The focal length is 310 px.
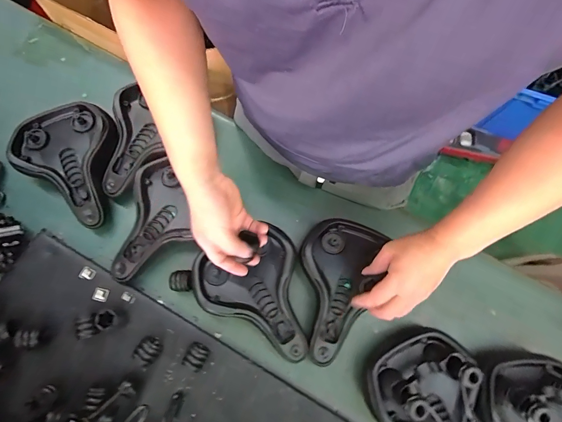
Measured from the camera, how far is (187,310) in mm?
571

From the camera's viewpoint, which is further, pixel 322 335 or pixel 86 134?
pixel 86 134

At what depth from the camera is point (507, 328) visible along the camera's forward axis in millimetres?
584

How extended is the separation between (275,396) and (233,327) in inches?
5.29

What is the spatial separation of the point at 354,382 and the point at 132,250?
468mm

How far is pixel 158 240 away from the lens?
550 millimetres

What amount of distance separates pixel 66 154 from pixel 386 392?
71.7cm

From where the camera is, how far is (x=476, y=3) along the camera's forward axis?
155 millimetres

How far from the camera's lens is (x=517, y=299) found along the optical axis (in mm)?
611

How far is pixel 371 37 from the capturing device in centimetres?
21.2

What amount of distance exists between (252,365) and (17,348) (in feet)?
1.272

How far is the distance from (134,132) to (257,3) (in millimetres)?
484

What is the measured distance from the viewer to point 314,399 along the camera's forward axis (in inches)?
21.27

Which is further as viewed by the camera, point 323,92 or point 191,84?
point 191,84

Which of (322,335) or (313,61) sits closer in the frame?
(313,61)

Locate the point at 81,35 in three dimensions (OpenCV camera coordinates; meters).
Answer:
(-0.458, -0.404, 0.708)

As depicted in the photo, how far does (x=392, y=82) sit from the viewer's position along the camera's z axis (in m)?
0.233

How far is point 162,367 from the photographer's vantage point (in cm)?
52.4

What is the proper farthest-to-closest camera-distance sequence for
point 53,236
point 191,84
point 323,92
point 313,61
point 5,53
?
point 5,53, point 53,236, point 191,84, point 323,92, point 313,61

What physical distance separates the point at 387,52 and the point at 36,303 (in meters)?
0.661

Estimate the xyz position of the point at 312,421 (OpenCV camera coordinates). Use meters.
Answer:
(0.054, 0.359, 0.524)

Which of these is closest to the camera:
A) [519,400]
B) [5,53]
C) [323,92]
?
[323,92]

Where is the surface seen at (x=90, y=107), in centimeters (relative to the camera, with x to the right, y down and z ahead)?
(-37.3, -20.3, 60.3)
